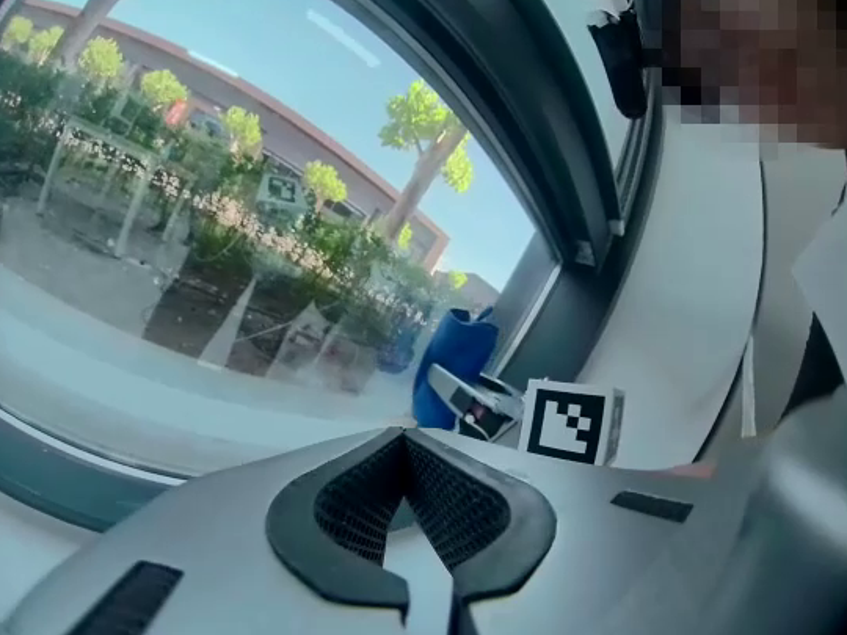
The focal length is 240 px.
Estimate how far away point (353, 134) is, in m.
0.223
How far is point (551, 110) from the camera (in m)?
0.173
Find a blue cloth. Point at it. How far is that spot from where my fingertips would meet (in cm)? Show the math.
Where the fingertips would meet: pixel (413, 420), depth ≈ 11.0 cm
Blue cloth: pixel (463, 344), depth ≈ 25.0 cm
Ahead = object depth - fingertip depth = 25.0 - 11.0 = 14.0 cm
Right of the fingertips ≈ 6.3 cm
Down from the fingertips ≈ -1.8 cm
Distance = √(ahead² + right² + down²) = √(14.0² + 6.3² + (-1.8)²) = 15.5 cm
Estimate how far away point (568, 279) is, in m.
0.399
